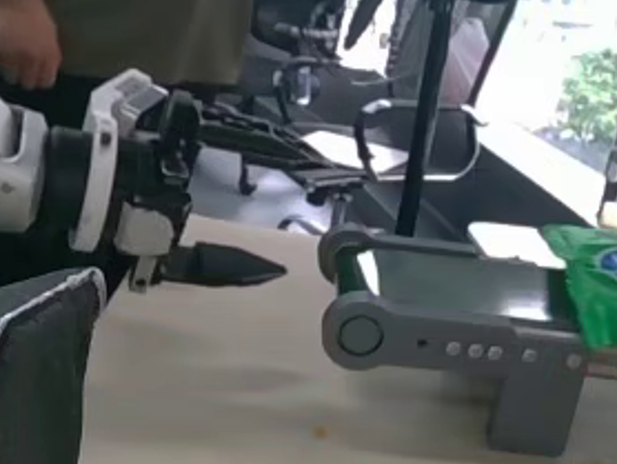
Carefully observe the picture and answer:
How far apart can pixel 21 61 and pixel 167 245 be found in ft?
1.817

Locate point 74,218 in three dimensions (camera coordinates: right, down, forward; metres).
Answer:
(-0.107, -0.006, 0.404)

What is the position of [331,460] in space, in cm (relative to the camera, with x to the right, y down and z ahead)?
(1.2, 11.3, 43.9)

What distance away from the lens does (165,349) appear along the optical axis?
1.672 ft

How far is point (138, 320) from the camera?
1.754ft

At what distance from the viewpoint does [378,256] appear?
1.679 feet

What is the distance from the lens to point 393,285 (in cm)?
47.3

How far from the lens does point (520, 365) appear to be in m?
0.460

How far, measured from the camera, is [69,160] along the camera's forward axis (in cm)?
40.0

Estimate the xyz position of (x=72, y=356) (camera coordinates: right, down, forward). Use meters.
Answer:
(-0.025, 0.013, 0.093)

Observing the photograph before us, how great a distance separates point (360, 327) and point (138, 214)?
0.403 feet

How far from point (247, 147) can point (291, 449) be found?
171 mm

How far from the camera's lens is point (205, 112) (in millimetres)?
485

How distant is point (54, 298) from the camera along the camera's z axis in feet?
0.288

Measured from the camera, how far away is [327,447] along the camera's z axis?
450 millimetres
